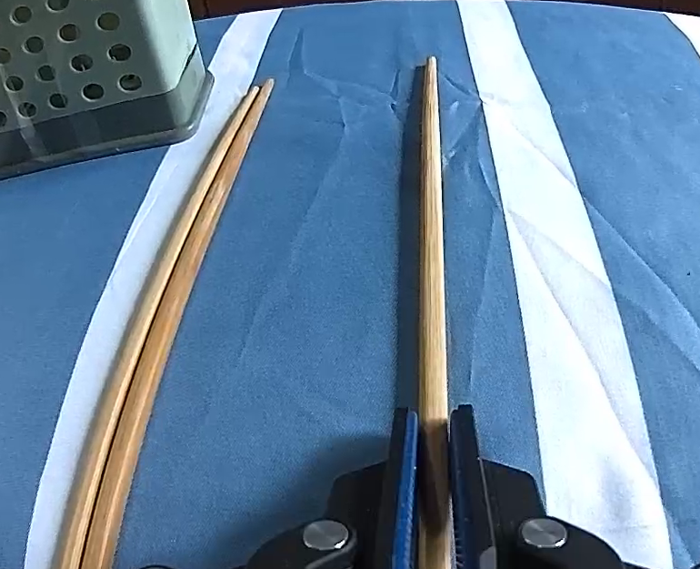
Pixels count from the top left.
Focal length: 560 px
Which object, pixel (x=680, y=178) or pixel (x=5, y=112), has more distance to the camera? Reply in plain English.
Depth comparison of pixel (x=680, y=178) and pixel (x=5, y=112): the farther is pixel (x=5, y=112).

What distance separates pixel (x=620, y=479) from the camera in millimeters? Reply in plain English.
The depth at pixel (x=620, y=479) is 113 mm.

How far is it from pixel (x=680, y=178) over to the holder at pixel (x=41, y=13) in millimeters? Reply in plain English.
The distance from pixel (x=680, y=178) to the holder at pixel (x=41, y=13) is 247 mm.

Which is further into the scene, pixel (x=684, y=494) or pixel (x=665, y=227)? Reply in plain English.
Between pixel (x=684, y=494) and pixel (x=665, y=227), the object deeper in the scene is pixel (x=665, y=227).

